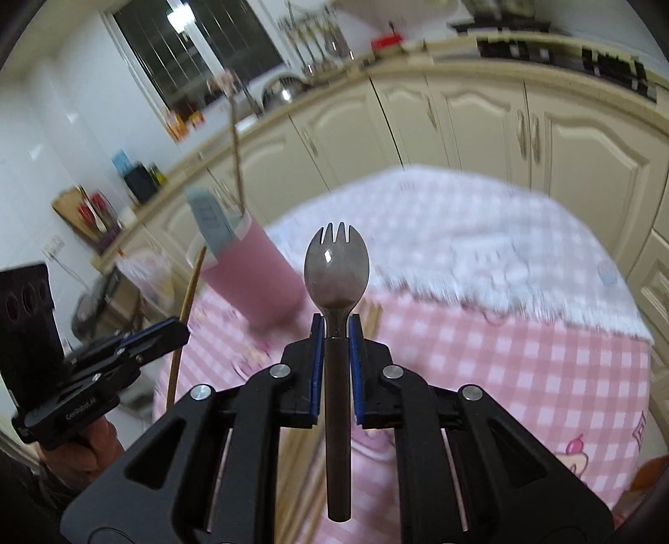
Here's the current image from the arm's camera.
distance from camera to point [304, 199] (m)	1.253
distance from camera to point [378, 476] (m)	0.131
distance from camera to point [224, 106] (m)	1.337
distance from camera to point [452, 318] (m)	0.194
